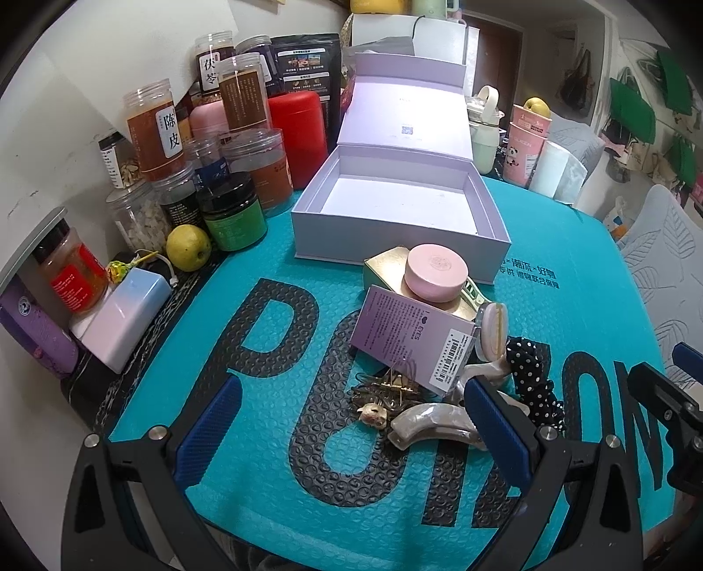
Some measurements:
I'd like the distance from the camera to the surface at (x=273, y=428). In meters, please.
0.174 m
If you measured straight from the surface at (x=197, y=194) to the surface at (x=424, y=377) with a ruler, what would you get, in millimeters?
303 mm
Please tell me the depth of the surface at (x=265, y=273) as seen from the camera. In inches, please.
11.0 in
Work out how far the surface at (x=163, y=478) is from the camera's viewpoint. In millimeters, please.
45 mm
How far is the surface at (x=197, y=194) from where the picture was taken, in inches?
10.4 in
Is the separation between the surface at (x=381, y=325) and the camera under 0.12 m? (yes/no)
No
